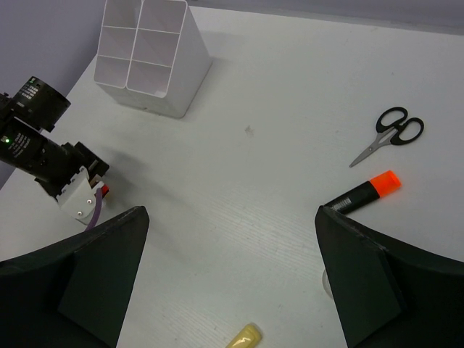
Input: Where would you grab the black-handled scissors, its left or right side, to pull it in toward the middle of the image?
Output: Left.
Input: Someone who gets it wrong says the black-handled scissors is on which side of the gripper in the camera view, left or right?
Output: Left.
